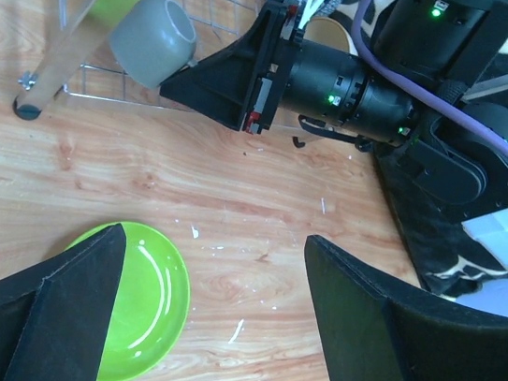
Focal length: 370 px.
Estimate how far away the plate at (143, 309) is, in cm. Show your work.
Real size ≈ 14.1 cm
Edges: (138, 376), (159, 232)
Size in pixels = √((159 - 138)² + (376 - 232)²) = 146 px
Depth = focal length · real size / size in pixels = 370 · 14.1 / 146 = 35.7 cm
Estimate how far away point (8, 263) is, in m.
0.310
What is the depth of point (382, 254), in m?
0.688
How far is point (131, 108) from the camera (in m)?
0.396
